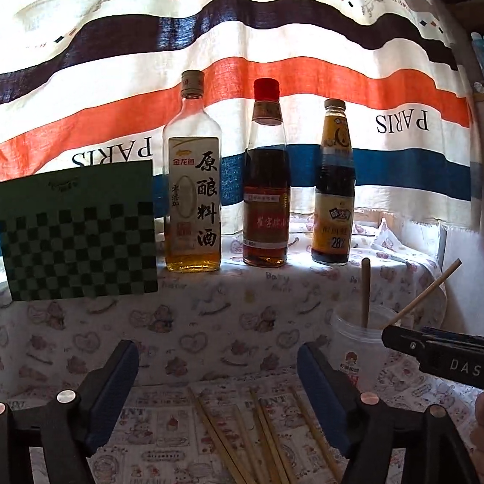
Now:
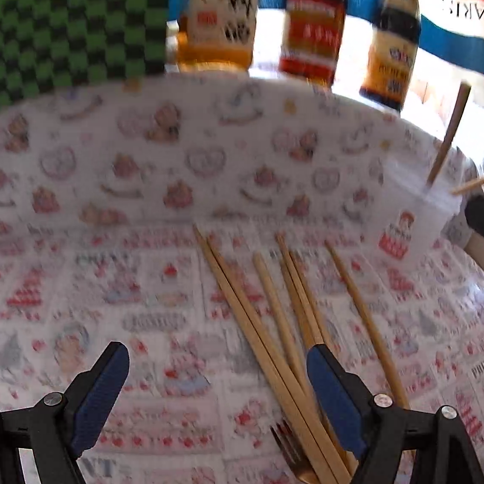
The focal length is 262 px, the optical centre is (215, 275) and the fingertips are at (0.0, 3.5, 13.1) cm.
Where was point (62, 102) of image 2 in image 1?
[88, 302]
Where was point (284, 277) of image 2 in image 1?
[254, 420]
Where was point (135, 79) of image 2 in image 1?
[138, 290]
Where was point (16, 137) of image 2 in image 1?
[54, 318]
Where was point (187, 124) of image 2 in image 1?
[177, 319]
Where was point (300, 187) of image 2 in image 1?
[267, 349]
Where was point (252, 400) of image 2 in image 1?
out of view
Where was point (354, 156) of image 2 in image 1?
[309, 314]
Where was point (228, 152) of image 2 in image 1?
[209, 334]
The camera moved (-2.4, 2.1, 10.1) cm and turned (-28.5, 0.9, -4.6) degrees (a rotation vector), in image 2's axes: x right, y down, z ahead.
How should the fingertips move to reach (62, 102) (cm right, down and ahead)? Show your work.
In image 1: (88, 302)
Lens distortion: too large to triangulate
Estimated depth ≈ 14.7 cm
Right of the camera ≈ -12.0 cm
Down from the camera ≈ -13.5 cm
From the fingertips = (right, down, depth) - fingertips = (-12.0, -13.5, 14.7) - (0.0, 3.5, 13.1) = (-12.0, -17.0, 1.6) cm
If I closed now, would that point be between the fingertips? no
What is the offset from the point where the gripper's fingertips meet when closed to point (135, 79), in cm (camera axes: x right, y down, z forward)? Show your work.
In image 1: (138, 290)
Lens distortion: too large to triangulate
Estimated depth ≈ 15.1 cm
Right of the camera ≈ -6.0 cm
Down from the camera ≈ -14.7 cm
From the fingertips = (right, down, depth) - fingertips = (-6.0, -14.7, 15.1) - (0.0, 3.5, 13.1) = (-6.0, -18.2, 2.0) cm
If I closed now, would that point be between the fingertips? no
